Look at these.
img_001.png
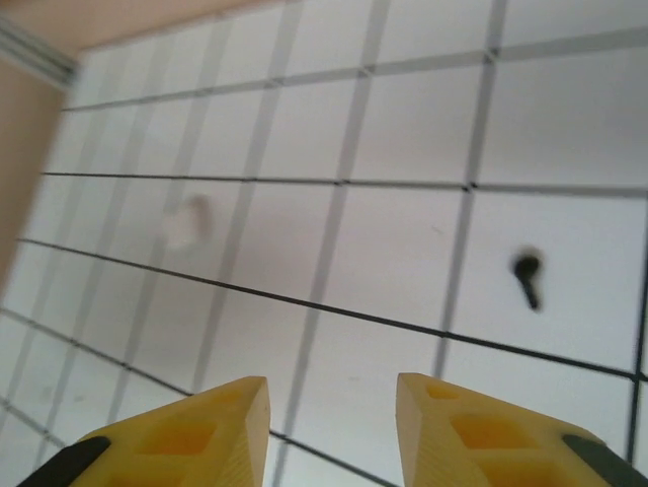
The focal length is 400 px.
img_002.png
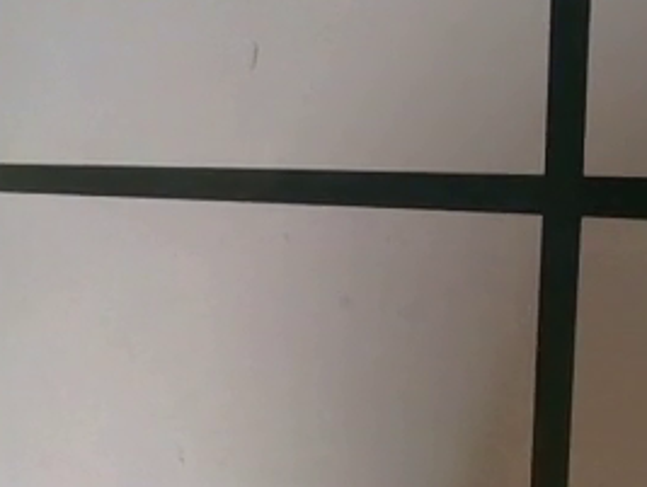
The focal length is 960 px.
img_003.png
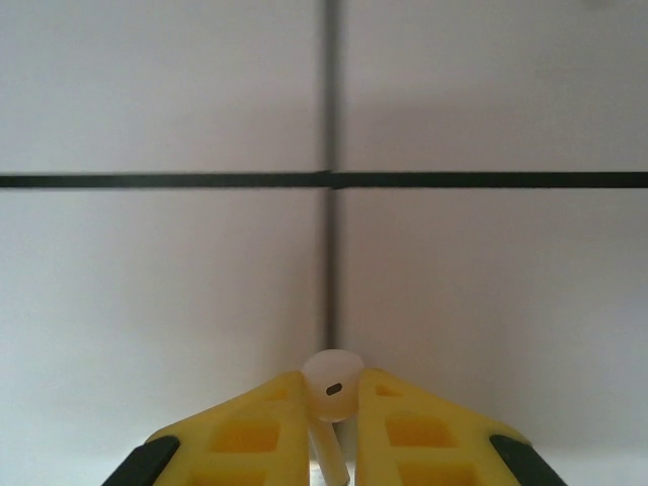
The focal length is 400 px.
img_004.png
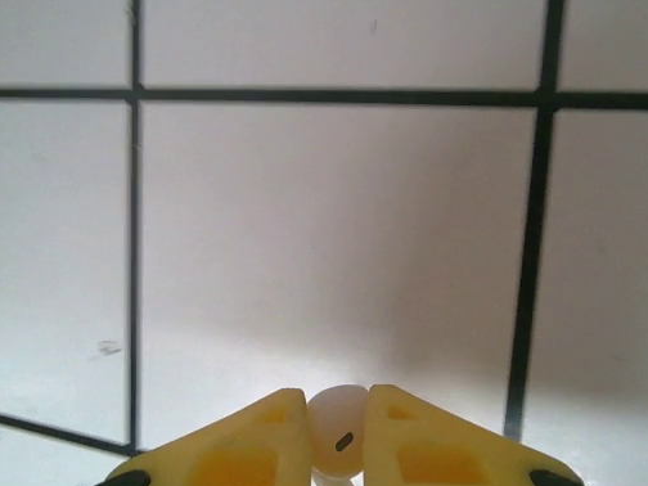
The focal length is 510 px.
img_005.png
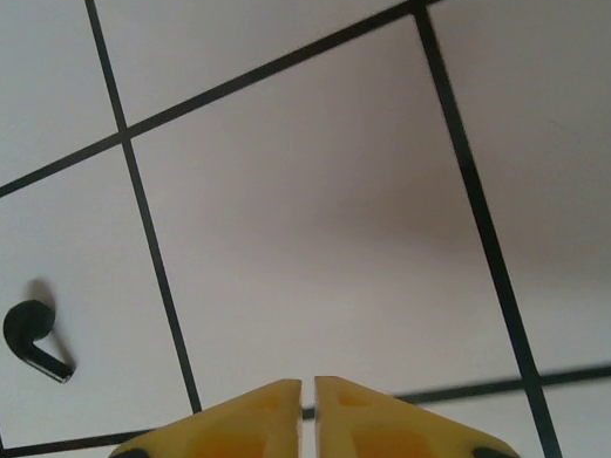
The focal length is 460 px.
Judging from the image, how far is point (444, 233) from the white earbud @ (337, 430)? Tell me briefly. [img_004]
Straight-line distance, point (444, 233) to the white earbud @ (337, 430): 1.9 inches.

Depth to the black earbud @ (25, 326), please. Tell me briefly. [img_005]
The black earbud @ (25, 326) is at a depth of 6.4 inches.

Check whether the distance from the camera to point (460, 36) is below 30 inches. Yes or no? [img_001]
yes

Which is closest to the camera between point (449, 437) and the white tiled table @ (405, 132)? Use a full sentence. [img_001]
The nearer to the camera, of point (449, 437) and the white tiled table @ (405, 132), is point (449, 437).

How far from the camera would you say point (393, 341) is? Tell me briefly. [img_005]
Point (393, 341) appears at a camera distance of 5.0 inches.

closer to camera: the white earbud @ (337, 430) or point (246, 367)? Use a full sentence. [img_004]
Of the white earbud @ (337, 430) and point (246, 367), the camera is closer to the white earbud @ (337, 430).

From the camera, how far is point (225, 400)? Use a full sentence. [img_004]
As far as I can tell, point (225, 400) is 5.3 inches from the camera.

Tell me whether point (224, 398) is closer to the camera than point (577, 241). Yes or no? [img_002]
no

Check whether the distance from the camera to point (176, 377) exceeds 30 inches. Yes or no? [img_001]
no

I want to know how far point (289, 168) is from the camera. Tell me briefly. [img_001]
The camera sees point (289, 168) at a depth of 13.9 inches.

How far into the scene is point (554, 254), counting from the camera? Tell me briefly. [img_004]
The distance from the camera to point (554, 254) is 4.2 inches.

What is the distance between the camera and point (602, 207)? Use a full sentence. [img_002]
The distance between the camera and point (602, 207) comes out to 3.7 inches.

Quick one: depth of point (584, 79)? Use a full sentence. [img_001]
The estimated depth of point (584, 79) from the camera is 9.9 inches.

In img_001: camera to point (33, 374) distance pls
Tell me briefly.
Along the camera's viewing axis, point (33, 374) is 18.7 inches out.

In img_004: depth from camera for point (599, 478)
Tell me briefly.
The photo places point (599, 478) at a depth of 4.3 inches.

